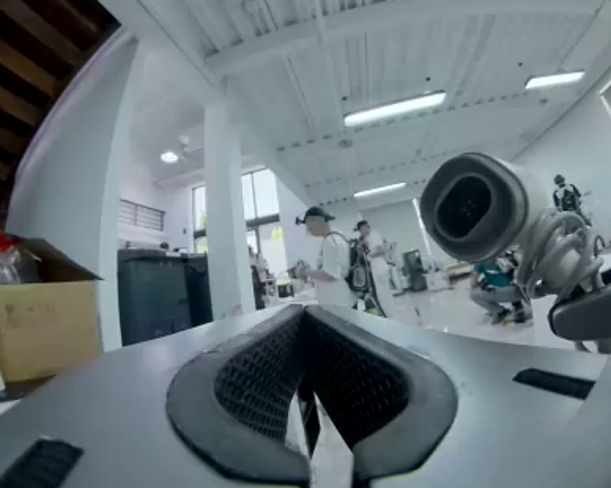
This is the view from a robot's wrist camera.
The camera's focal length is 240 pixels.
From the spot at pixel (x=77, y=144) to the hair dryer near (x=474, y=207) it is 5.9 feet.
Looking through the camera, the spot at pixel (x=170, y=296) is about 4.5 feet away.
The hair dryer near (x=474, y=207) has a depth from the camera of 0.5 feet.
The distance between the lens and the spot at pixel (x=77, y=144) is 3.3 feet.
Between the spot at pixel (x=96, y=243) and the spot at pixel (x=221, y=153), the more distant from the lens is the spot at pixel (x=221, y=153).
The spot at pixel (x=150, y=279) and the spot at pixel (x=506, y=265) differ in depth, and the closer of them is the spot at pixel (x=150, y=279).
